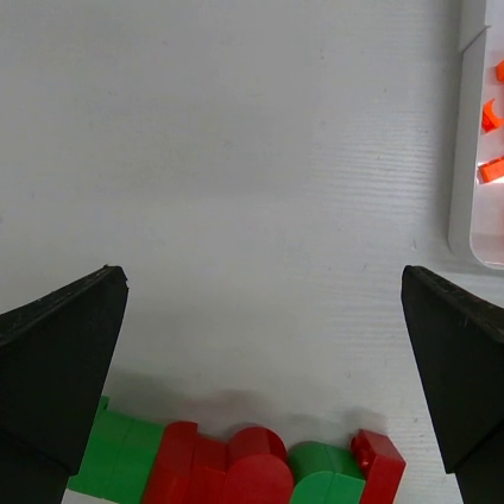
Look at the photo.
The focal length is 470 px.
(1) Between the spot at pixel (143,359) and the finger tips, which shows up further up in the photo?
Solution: the finger tips
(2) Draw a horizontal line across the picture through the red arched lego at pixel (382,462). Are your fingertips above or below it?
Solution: above
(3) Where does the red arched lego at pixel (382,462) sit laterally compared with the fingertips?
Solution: 2.5 inches to the right
